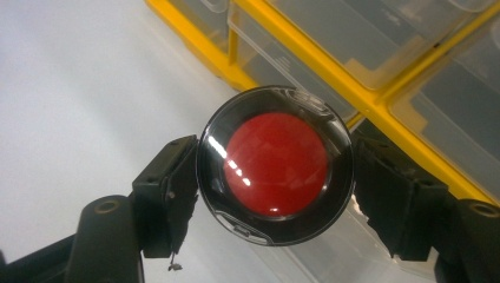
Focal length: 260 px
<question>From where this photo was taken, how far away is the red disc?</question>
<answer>8.3 cm</answer>
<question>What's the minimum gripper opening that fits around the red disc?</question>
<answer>3.3 cm</answer>
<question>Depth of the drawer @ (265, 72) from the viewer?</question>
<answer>22.7 cm</answer>
